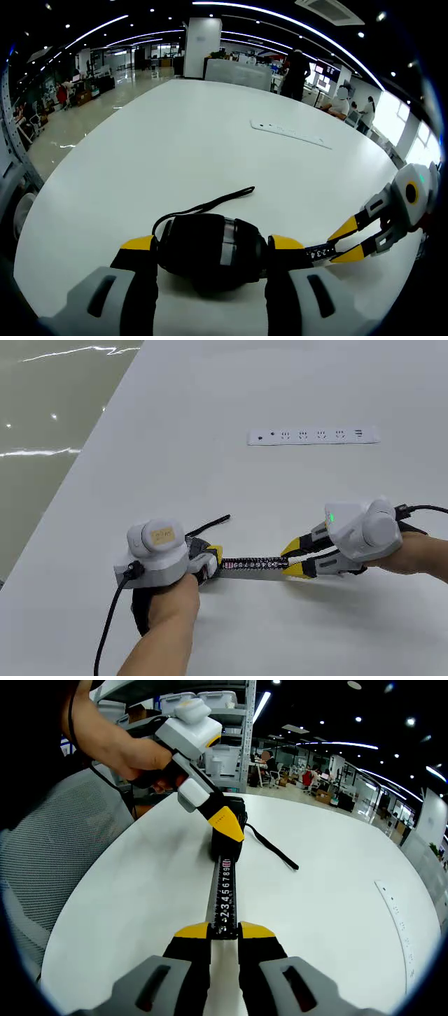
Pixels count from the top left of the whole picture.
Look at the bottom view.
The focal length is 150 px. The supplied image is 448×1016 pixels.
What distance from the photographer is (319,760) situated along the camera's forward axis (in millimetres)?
4553

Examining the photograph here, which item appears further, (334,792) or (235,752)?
(334,792)

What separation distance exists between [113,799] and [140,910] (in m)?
0.300

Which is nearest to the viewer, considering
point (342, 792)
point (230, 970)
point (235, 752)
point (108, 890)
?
point (230, 970)

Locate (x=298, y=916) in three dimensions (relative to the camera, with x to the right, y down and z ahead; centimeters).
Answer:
(8.8, 8.0, 15.6)

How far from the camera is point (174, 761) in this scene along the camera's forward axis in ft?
0.477

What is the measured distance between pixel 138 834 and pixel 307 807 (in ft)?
1.937

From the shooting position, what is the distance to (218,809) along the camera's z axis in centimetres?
18.1

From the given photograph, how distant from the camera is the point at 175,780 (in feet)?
0.529

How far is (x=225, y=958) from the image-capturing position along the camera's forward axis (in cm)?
11.6

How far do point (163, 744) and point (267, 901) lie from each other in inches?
9.45

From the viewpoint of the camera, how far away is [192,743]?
134 mm

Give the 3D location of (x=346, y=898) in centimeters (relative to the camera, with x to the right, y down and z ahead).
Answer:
(19.6, 7.5, 17.6)

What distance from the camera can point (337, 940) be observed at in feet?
0.403

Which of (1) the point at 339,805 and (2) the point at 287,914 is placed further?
(1) the point at 339,805

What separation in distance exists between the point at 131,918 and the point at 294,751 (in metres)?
7.086

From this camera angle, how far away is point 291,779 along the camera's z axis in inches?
195.87
